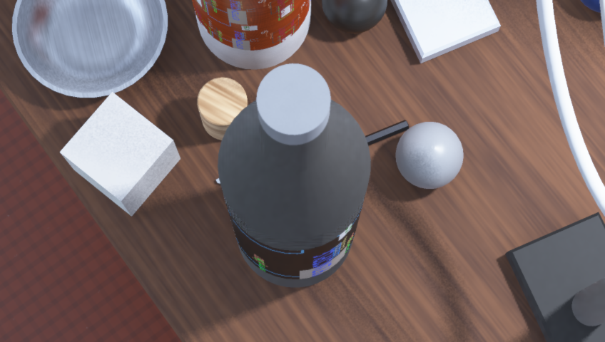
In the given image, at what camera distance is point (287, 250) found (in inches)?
24.89

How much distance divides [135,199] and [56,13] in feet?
0.47

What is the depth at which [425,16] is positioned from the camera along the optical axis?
2.636 feet

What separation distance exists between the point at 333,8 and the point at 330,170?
243mm

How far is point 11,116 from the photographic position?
4.957 ft

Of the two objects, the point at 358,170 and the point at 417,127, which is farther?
the point at 417,127

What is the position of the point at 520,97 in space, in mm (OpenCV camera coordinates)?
(144, -49, 807)

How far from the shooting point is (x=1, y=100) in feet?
4.97

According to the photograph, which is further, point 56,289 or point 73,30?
point 56,289

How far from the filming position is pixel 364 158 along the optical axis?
598 millimetres

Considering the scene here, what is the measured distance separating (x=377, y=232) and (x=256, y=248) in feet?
0.47

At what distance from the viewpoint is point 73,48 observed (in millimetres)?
809

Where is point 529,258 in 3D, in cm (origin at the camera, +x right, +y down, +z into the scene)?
(14.3, 5.5, 76.8)

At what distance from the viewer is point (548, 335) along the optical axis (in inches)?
29.88

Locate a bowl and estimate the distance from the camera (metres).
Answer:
(88, 43), 0.810 metres

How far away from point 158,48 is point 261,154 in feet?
0.84

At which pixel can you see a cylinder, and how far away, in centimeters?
(220, 105), 76.4 centimeters

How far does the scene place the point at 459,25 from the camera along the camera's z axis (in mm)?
802

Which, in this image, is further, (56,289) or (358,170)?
(56,289)
